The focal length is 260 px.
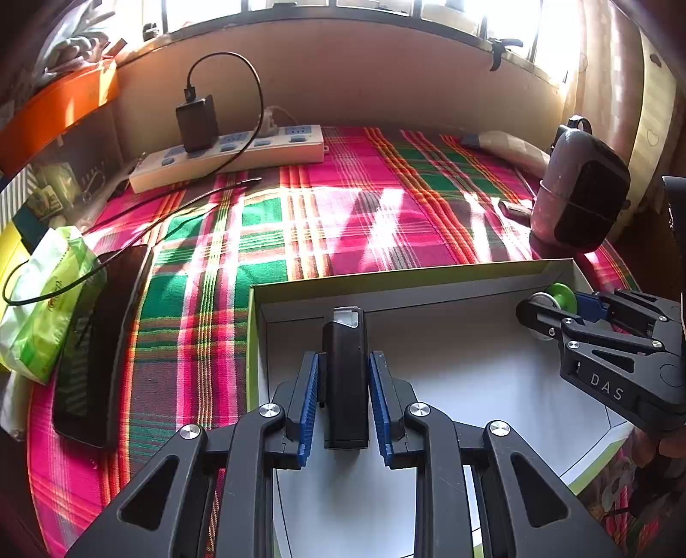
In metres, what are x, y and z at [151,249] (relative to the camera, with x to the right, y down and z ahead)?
(-0.153, -0.034, 0.169)

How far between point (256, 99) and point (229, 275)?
34.3 cm

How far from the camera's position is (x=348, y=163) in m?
0.279

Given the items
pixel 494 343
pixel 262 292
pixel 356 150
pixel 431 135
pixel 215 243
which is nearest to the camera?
pixel 262 292

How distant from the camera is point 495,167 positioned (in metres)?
0.327

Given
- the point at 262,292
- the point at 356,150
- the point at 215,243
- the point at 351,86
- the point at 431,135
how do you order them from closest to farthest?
the point at 262,292
the point at 215,243
the point at 356,150
the point at 351,86
the point at 431,135

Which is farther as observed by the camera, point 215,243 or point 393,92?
point 393,92

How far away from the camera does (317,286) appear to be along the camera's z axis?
0.430ft

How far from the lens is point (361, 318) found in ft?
0.408

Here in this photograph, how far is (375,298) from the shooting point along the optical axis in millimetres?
147

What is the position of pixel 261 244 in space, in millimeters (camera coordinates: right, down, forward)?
(-61, -36, 190)

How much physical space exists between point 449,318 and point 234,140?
0.306 meters

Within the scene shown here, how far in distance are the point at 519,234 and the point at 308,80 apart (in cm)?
37.9

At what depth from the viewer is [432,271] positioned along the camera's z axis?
13.7 cm

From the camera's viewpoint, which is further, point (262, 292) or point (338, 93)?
point (338, 93)

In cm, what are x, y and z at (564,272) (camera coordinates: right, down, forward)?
(18.8, -1.6, 16.5)

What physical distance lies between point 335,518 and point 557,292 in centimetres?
20.1

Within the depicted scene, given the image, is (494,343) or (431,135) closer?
(494,343)

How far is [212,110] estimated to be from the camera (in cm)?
23.7

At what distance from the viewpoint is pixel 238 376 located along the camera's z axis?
131 mm

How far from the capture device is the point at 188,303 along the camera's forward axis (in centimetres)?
15.5

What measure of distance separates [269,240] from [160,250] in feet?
0.329

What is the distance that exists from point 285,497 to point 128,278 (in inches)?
7.14
